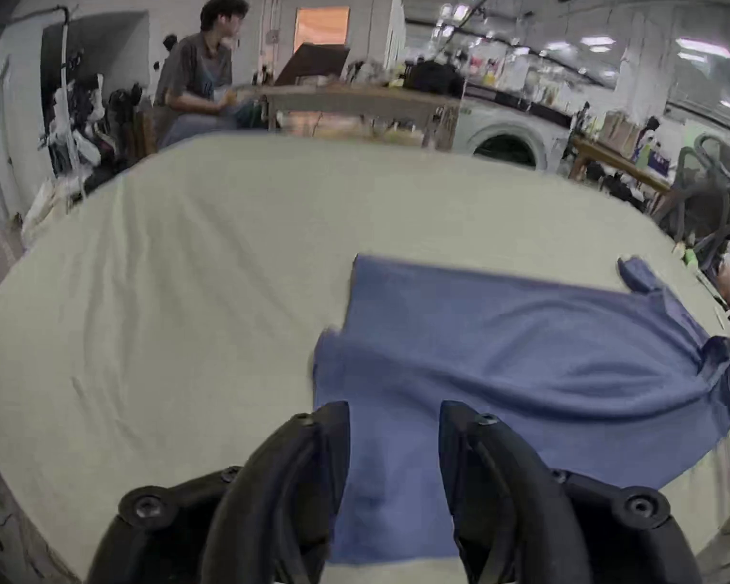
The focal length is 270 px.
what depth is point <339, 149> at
27.4 in
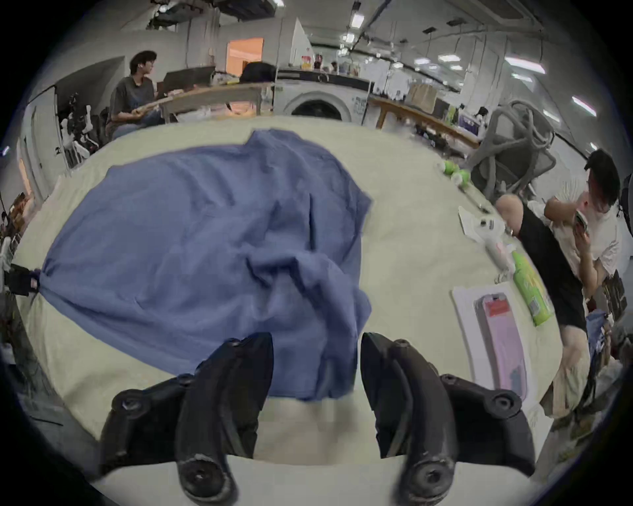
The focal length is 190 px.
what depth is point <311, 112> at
39.2 in
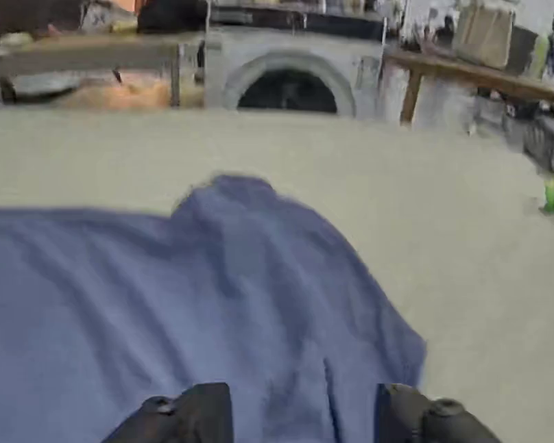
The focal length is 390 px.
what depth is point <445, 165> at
28.5 in
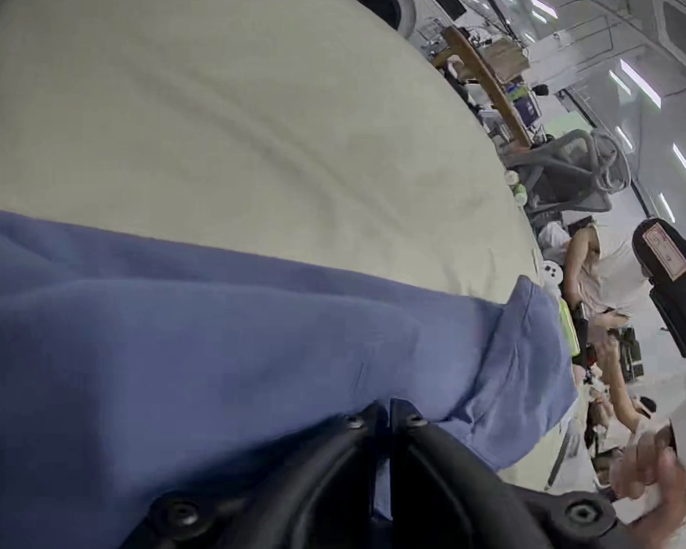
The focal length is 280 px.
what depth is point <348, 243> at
5.4 in
